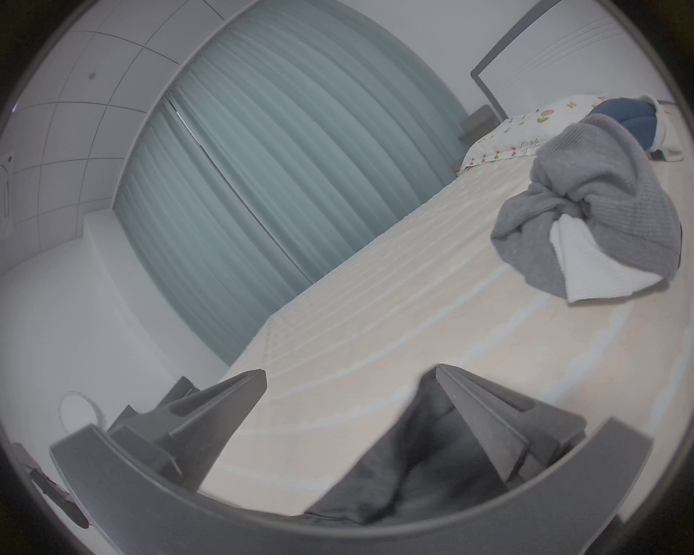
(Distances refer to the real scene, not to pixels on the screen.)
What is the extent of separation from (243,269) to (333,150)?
111.0 centimetres

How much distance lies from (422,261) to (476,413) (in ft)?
1.161

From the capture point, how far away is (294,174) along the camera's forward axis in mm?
1156

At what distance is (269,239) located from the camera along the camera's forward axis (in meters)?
1.302

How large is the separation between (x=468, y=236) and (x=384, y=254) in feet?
1.010

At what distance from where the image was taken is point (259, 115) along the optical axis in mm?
1014

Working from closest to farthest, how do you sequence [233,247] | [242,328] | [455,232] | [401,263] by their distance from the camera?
[455,232] → [401,263] → [233,247] → [242,328]

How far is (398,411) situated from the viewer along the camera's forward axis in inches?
6.14

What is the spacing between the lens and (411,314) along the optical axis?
0.268 metres

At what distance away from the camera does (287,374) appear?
1.213ft

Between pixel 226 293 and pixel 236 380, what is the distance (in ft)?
5.725

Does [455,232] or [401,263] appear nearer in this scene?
[455,232]

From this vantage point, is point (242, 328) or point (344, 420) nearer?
point (344, 420)

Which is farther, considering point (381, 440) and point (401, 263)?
point (401, 263)

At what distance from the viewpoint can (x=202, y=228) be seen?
51.05 inches

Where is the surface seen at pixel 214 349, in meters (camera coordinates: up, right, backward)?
(-0.826, -1.538, -1.831)

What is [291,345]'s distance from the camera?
497mm

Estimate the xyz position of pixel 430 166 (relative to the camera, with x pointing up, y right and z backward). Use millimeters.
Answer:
(759, 573, -1106)

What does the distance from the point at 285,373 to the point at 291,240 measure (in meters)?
1.066

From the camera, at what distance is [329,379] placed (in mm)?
268

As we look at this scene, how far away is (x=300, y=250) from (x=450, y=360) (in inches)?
49.44

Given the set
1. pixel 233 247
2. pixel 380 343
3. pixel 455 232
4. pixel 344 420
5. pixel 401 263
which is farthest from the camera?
pixel 233 247

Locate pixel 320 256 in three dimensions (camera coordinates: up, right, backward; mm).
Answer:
(153, -183, -1317)
